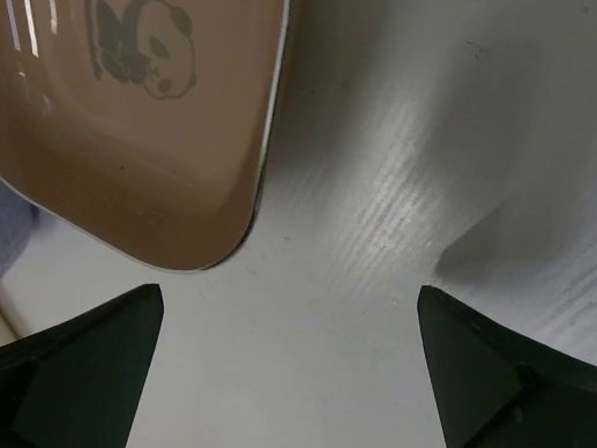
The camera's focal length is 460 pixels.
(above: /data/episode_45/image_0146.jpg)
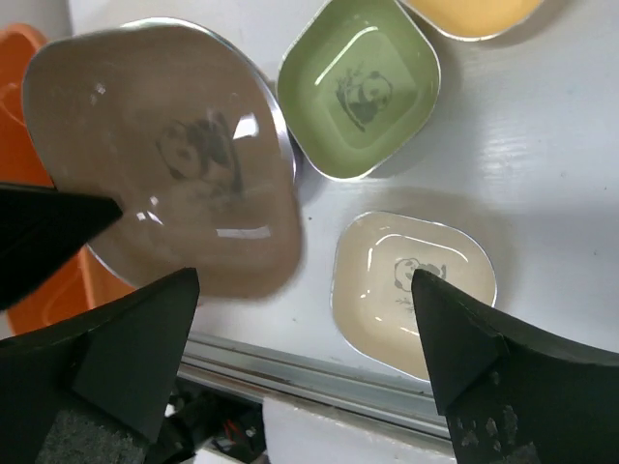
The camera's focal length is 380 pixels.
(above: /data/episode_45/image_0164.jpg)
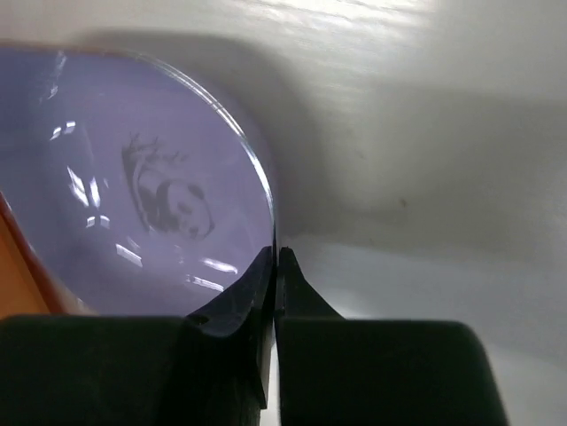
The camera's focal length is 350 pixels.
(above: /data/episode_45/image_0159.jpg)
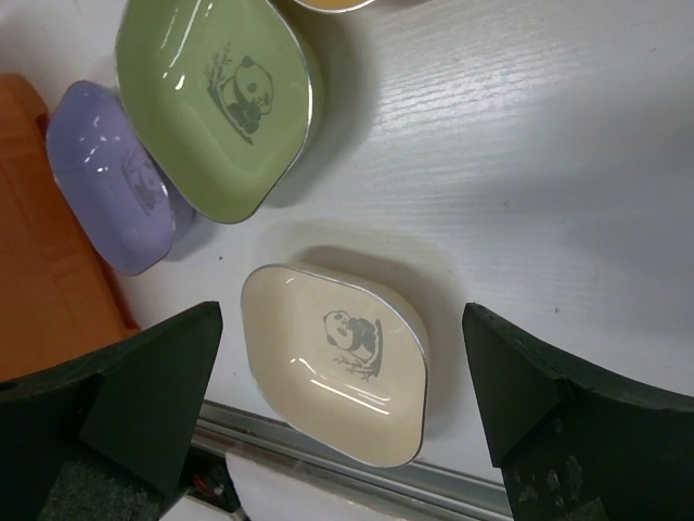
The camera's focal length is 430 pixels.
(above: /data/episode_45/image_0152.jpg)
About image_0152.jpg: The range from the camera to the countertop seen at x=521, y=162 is 8.0 inches.
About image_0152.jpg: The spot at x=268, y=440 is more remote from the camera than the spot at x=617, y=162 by 9.9 inches.
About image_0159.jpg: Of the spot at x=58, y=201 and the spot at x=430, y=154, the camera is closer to the spot at x=430, y=154.
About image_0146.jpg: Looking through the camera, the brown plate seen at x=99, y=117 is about 7.1 inches away.
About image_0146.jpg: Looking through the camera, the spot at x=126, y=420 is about 4.8 inches away.
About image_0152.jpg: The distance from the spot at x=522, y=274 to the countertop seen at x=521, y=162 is 2.3 inches.
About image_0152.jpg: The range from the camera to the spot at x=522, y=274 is 8.8 inches.
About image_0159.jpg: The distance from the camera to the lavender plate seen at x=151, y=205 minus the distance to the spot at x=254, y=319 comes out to 3.6 inches.
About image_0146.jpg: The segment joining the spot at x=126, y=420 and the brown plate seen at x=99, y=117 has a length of 4.6 inches.
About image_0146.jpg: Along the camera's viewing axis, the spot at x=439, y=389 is 5.0 inches out.
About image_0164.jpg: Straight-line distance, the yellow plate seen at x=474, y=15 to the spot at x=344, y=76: 4.8 inches.
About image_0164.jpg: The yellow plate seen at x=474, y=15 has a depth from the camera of 11.4 inches.
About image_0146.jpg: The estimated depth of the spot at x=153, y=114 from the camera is 6.6 inches.
